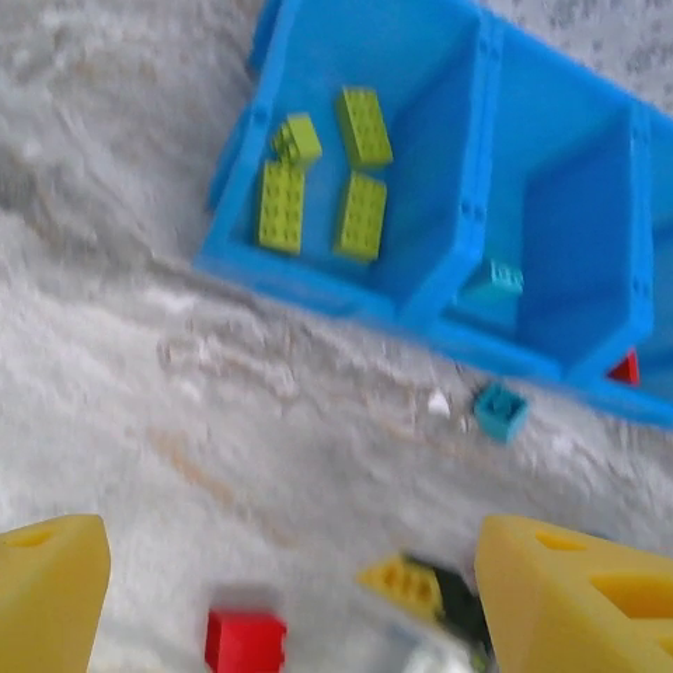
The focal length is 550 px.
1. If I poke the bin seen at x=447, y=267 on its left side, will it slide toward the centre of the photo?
No.
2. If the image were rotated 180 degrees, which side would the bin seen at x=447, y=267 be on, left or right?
Left.
